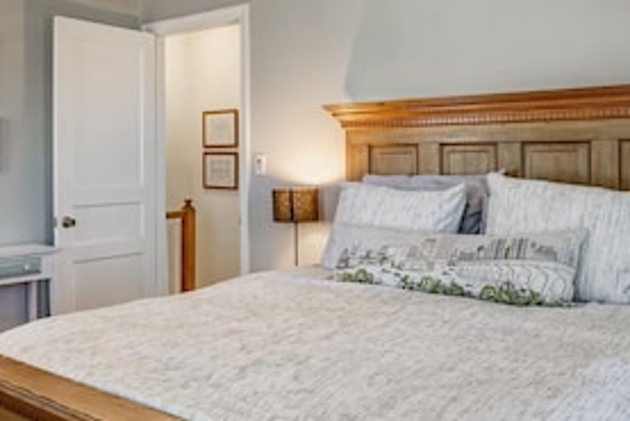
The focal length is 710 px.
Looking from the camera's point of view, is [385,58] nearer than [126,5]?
Yes

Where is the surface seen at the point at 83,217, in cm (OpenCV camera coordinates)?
(-137, 4, 407)

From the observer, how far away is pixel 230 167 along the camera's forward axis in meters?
5.69

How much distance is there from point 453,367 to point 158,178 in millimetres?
3170

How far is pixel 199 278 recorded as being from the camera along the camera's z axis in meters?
5.91

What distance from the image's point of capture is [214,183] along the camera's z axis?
19.1ft

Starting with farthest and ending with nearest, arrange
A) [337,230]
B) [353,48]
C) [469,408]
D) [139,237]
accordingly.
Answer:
[139,237], [353,48], [337,230], [469,408]

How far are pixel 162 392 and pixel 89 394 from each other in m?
0.15

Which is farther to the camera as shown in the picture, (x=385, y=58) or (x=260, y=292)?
(x=385, y=58)

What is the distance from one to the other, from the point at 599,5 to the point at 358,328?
186 cm

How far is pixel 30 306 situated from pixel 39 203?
58cm

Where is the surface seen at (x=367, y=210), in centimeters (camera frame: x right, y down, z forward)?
(21, -1, 310)

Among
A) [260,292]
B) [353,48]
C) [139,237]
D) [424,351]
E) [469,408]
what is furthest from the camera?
[139,237]

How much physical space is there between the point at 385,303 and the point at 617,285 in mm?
787

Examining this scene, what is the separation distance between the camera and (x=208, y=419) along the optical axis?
138 centimetres

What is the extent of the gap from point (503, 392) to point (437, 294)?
104cm

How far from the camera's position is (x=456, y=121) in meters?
3.33

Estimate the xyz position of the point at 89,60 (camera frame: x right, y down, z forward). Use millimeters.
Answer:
(-1339, -891, 4052)

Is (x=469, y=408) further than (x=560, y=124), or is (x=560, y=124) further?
(x=560, y=124)

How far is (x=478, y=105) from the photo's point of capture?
10.6 ft

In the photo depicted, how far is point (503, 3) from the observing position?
324 centimetres

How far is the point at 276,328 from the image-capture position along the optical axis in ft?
6.55

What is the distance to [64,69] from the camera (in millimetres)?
3891
